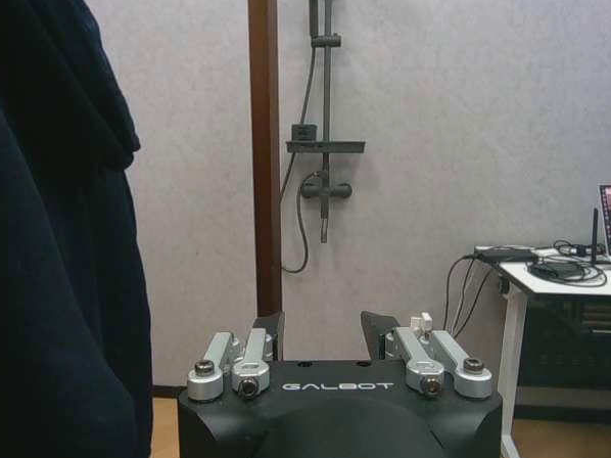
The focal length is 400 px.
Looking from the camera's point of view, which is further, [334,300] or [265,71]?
[334,300]

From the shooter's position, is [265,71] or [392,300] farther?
[392,300]

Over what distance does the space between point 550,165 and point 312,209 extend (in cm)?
89.7

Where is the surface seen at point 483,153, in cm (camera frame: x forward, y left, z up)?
(149.5, -66.3, 27.9)

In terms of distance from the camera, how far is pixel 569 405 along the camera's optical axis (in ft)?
5.406

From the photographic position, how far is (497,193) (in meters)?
1.517

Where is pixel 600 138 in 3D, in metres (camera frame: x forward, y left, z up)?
(1.449, -1.066, 0.327)

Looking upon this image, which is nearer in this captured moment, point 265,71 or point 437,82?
point 265,71

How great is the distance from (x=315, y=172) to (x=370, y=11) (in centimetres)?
60.2

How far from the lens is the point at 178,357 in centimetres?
176.3

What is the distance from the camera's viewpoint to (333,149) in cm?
143.1

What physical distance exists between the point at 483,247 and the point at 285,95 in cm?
93.1

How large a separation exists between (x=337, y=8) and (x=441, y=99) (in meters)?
0.499

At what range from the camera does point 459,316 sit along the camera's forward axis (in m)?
1.609

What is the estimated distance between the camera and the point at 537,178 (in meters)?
1.494

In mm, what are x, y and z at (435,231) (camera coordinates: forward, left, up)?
(1565, -507, -10)

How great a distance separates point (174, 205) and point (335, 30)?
3.008 feet

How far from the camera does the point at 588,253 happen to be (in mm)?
1384

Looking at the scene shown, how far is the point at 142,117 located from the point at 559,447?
205.0 cm

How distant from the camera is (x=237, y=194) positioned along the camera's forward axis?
1.606m

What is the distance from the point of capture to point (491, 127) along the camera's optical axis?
1474 mm
